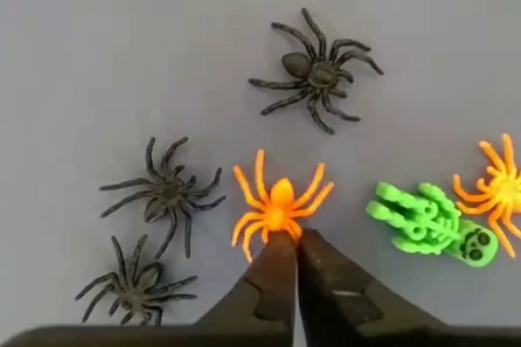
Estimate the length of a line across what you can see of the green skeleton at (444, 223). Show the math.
Actual size: about 3.4 cm
Endpoints: (366, 206), (493, 234)
Size in pixels = sqrt((493 - 366)^2 + (234 - 206)^2) = 130 px
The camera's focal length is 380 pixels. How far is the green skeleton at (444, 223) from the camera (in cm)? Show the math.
Depth = focal length * actual size / size in pixels = 380 * 3.4 / 130 = 9.9 cm
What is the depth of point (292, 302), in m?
0.066
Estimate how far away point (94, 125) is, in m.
0.105
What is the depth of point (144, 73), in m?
0.102
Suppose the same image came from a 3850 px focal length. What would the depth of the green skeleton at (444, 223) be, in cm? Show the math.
Depth = focal length * actual size / size in pixels = 3850 * 3.4 / 130 = 100.7 cm
